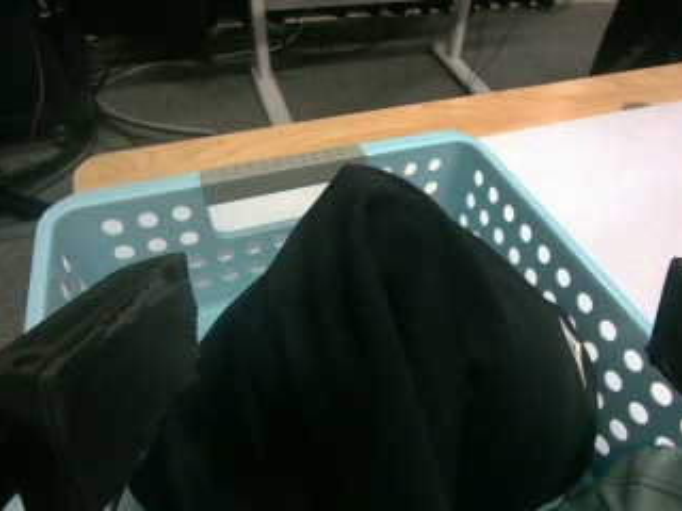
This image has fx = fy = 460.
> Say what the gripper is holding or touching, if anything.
Possibly the black fabric; contact is unclear
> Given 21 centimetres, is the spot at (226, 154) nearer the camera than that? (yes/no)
no
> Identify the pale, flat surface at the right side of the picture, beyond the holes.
It is a white tabletop or a white sheet covering the table, with a wooden edge.
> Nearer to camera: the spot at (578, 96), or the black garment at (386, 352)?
the black garment at (386, 352)
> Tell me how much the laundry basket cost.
I can't tell its price from the photo.
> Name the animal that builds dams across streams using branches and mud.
Beavers build dams across streams using branches and mud.
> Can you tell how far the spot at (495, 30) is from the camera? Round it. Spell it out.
two hundred two centimetres
